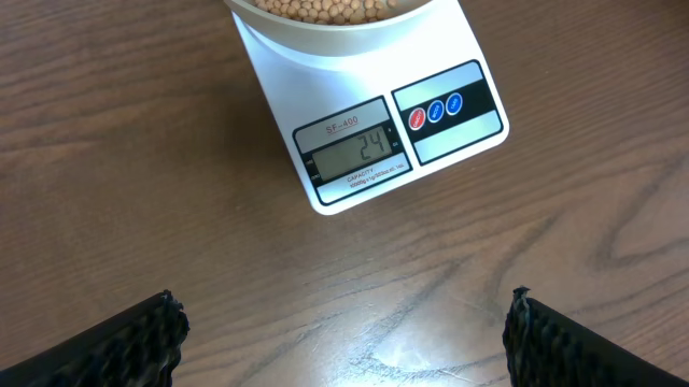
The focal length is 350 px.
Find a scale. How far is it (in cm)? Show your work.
Position in the image: (389, 112)
Opposite edges: (274, 118), (472, 36)
Span in the image = √((472 - 274)² + (118 - 36)²) = 214 px
Actual span ≈ 14.9 cm
Depth = focal length · actual span / span in the image = 350 · 14.9 / 214 = 24.4 cm
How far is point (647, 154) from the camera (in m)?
0.265
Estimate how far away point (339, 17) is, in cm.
16.2
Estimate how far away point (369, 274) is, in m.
0.245
